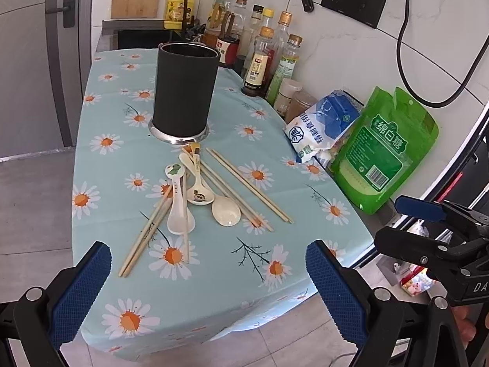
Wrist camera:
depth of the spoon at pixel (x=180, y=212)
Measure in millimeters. It's 334 millimeters away.
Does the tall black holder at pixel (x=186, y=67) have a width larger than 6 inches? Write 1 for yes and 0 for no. 0
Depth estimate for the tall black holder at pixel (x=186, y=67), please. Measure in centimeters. Close to 34.6 centimeters.
